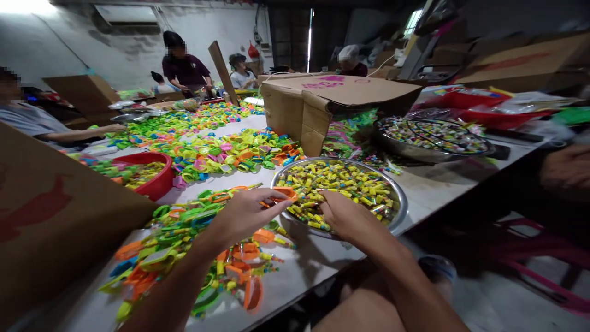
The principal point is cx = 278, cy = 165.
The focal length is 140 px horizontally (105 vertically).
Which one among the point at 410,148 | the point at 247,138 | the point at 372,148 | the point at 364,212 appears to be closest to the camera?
the point at 364,212

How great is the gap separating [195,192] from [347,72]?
81.53 inches

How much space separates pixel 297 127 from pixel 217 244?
61.0 cm

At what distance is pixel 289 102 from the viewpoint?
1.938 feet

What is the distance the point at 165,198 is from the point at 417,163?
0.990 meters

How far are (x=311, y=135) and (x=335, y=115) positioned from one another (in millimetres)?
197

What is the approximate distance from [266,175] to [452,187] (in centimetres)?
63.0

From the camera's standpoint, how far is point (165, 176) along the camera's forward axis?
525mm

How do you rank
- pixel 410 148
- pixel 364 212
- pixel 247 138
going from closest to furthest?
pixel 364 212 < pixel 410 148 < pixel 247 138

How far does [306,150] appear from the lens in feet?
2.161

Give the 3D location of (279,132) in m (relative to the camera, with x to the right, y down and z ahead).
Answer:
(0.004, -0.241, 0.782)

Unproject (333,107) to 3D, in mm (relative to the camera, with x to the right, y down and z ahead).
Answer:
(235, -336, 623)

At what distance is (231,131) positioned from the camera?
104.4cm

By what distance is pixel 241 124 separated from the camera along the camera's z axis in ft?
3.769

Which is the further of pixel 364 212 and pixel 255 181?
pixel 255 181

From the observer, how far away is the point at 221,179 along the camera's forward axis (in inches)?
23.38

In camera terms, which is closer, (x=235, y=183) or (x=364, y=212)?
(x=364, y=212)

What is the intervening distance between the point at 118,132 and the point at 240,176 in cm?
121.7

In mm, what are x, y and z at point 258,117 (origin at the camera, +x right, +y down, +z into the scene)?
(-179, -563, 1273)

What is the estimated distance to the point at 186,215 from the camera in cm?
35.8

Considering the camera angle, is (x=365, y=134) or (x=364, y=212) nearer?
(x=364, y=212)

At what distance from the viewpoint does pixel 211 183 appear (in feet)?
1.910

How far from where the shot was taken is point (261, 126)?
109.2cm
